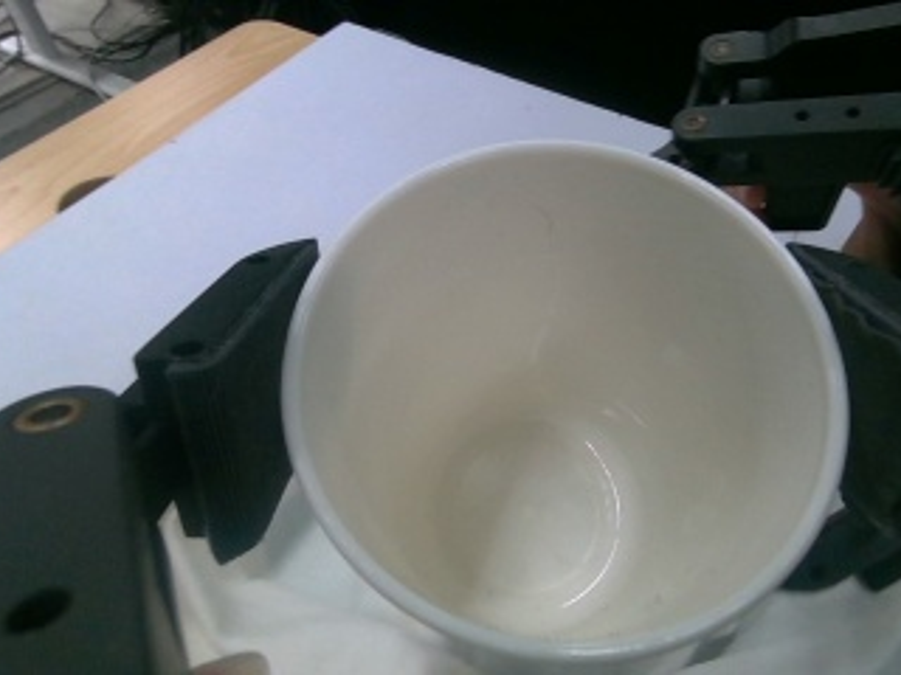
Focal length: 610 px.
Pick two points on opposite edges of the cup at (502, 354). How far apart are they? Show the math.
True span ≈ 7.5 cm
Edges: (347, 230), (782, 578)
Apparent span = sqrt((782 - 347)^2 + (578 - 230)^2) = 557 px
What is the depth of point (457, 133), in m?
0.429
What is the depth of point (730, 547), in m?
0.087
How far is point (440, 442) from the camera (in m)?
0.127
